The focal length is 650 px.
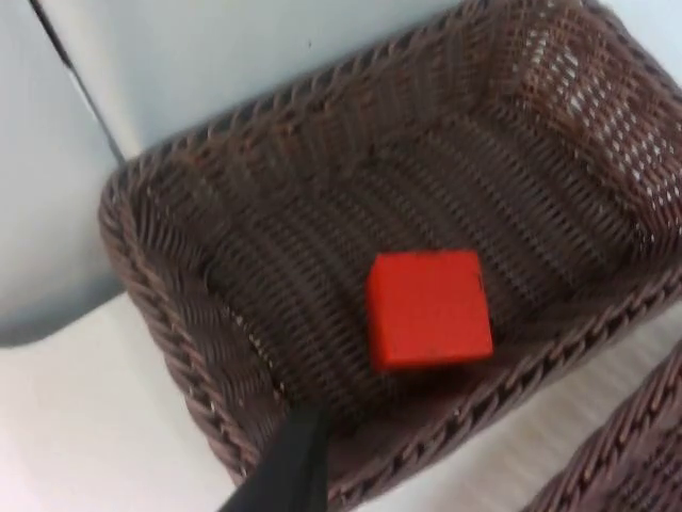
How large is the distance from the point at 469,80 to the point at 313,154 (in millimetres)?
104

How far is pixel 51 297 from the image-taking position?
1.160ft

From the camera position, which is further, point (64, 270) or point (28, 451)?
point (64, 270)

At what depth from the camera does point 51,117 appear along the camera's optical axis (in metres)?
0.26

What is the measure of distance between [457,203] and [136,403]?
201mm

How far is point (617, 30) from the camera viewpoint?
34.7 cm

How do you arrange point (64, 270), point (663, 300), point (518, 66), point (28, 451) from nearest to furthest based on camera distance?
1. point (663, 300)
2. point (28, 451)
3. point (64, 270)
4. point (518, 66)

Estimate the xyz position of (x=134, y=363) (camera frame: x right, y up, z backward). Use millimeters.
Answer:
(-109, -49, -339)

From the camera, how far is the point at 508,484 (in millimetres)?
328

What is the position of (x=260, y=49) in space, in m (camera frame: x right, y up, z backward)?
(-0.040, 0.102, -0.307)

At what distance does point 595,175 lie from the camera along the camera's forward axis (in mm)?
372

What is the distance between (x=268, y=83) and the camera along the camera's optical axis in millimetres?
325

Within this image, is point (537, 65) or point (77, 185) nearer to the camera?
point (77, 185)

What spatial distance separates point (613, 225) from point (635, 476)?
0.13 meters

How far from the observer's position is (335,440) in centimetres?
31.6

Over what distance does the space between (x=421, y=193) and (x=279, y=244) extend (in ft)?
0.28

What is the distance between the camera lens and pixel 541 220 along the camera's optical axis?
362 mm

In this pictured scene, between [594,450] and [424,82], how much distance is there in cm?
20.6

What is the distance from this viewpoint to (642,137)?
1.139 ft

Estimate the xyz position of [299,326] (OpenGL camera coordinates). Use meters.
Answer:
(-0.023, -0.030, -0.336)

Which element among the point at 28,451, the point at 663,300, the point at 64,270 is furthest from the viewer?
the point at 64,270

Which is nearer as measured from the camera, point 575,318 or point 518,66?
point 575,318

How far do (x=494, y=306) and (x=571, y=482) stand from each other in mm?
103
